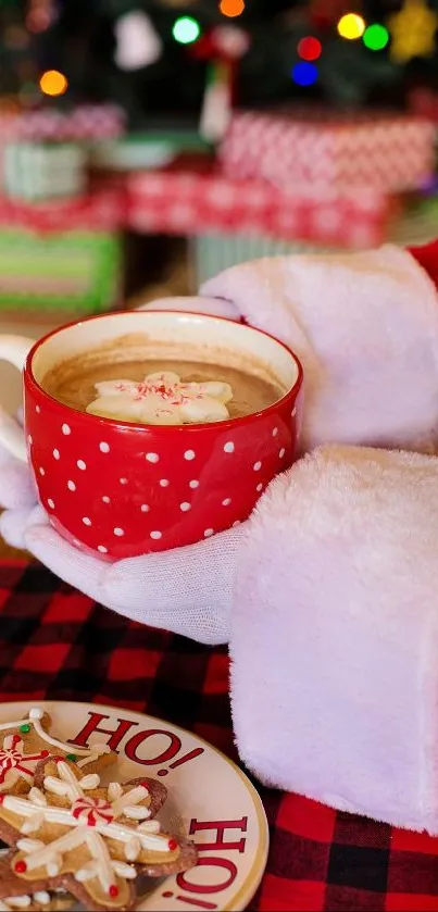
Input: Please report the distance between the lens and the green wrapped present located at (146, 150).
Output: Approximately 202 centimeters
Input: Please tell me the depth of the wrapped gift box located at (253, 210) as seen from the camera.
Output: Approximately 181 centimeters
